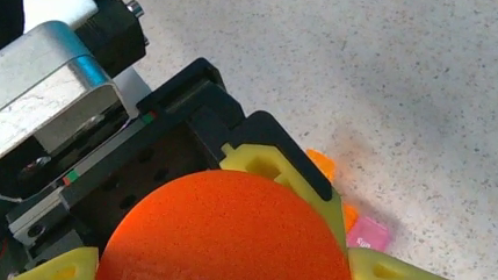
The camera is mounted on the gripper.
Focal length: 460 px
Could you tell me the side and height adjustment to line the gripper up with the orange cap located at (x=224, y=271) (metres)?
left 0.001m, up 0.013m
